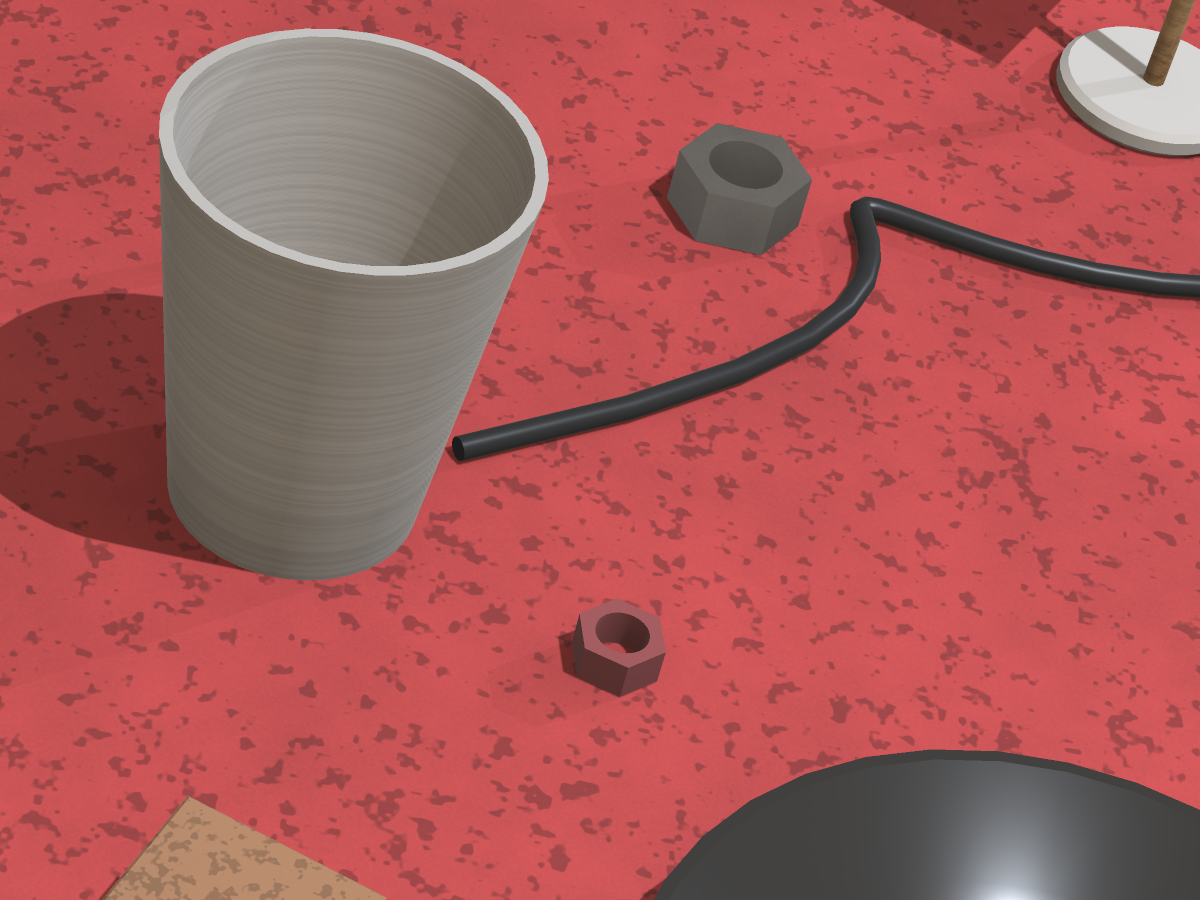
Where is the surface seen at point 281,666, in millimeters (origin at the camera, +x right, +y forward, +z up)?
(-73, 760, -49)

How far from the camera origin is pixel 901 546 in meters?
0.830

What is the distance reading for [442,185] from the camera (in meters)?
0.775

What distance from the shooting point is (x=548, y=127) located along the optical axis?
928 millimetres

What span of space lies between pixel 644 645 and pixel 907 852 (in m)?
0.084

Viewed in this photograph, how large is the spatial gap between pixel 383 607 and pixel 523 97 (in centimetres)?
20.9

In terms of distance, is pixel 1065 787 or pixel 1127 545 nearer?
pixel 1065 787

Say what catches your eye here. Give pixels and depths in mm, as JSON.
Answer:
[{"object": "nut", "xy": [624, 632], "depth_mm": 783}]

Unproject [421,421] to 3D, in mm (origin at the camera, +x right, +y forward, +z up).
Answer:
(-40, 750, 6)

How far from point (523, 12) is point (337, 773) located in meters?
0.303

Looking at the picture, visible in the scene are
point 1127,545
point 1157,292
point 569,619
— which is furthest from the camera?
point 1157,292

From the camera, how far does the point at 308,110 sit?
30.33 inches

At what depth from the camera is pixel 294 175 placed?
0.780 metres

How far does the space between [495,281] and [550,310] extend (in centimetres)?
14.4

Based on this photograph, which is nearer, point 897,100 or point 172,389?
point 172,389

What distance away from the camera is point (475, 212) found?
0.769m

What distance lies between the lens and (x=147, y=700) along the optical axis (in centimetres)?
74.4

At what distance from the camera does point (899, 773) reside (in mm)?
740
